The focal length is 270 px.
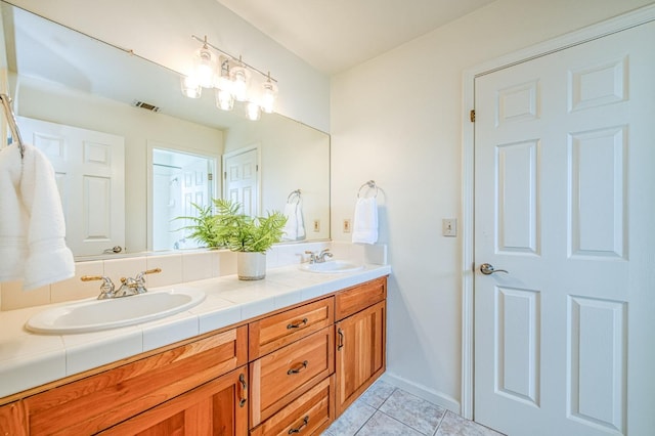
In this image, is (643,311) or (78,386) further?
(643,311)

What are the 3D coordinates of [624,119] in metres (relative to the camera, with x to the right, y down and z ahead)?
(1.30, -0.43, 1.17)

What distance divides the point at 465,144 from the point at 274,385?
1597 millimetres

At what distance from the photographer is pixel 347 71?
7.06ft

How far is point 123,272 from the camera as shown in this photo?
1163mm

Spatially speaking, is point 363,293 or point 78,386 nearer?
point 78,386

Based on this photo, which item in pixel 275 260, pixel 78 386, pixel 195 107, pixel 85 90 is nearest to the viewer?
pixel 78 386

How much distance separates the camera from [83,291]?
106cm

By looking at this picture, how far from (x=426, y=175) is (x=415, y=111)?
1.46 feet

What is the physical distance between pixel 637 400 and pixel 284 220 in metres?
1.80

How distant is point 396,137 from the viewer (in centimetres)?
187

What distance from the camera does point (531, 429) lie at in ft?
4.50

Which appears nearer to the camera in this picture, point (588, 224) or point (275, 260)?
point (588, 224)

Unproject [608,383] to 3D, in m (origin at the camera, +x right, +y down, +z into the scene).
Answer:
(1.25, 0.74, 1.20)

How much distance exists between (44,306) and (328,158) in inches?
72.5

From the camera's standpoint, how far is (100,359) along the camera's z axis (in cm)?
69

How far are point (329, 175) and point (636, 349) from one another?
1.95 meters

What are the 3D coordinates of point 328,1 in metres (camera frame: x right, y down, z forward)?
(0.00, -1.21, 1.50)

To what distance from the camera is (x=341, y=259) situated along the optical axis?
7.00 feet

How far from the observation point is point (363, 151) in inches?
80.6

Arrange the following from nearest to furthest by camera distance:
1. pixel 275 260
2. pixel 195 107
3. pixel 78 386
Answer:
pixel 78 386 < pixel 195 107 < pixel 275 260

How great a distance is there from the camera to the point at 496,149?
1483mm

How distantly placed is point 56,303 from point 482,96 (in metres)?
2.21
